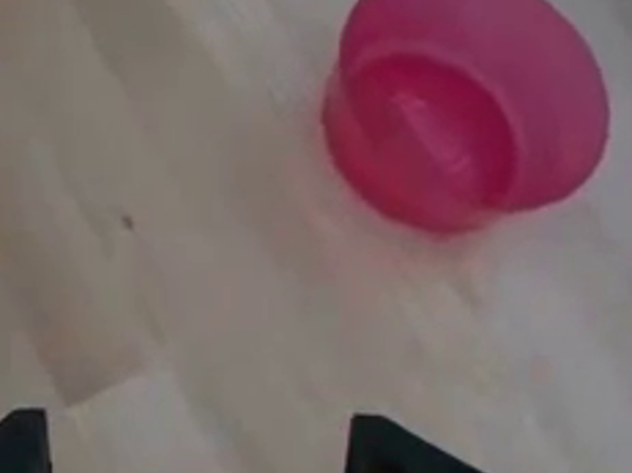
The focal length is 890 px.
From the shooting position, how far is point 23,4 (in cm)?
38.6

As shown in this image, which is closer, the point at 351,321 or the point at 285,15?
the point at 351,321

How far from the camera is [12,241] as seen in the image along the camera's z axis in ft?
1.116

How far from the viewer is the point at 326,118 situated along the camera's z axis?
1.353ft

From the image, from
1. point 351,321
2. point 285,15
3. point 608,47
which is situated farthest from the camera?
point 608,47

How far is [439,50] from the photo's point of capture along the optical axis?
44.4 cm

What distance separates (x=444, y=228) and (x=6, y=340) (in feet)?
0.641

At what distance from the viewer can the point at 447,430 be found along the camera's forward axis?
37.9 cm

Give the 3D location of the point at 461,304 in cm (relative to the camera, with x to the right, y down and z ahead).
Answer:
(5.9, 3.0, 40.5)

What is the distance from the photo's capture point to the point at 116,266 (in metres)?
0.353

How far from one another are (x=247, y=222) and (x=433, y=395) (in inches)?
4.12

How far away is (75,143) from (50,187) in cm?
2.4

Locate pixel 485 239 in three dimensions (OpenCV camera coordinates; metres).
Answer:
(0.072, 0.002, 0.424)

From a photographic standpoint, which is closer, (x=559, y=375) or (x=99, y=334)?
(x=99, y=334)

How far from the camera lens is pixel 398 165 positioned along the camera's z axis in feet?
1.378

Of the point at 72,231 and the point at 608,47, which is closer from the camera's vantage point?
the point at 72,231

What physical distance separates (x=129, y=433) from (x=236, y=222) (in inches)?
4.03

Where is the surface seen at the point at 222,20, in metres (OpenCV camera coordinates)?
(-0.045, -0.100, 0.421)

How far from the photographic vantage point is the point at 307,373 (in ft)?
1.199

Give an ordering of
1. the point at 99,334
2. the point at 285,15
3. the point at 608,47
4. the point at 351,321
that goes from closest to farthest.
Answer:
the point at 99,334 → the point at 351,321 → the point at 285,15 → the point at 608,47

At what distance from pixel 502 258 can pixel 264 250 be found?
0.362 feet

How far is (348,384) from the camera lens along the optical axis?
0.370 metres

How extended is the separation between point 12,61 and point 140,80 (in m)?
0.057
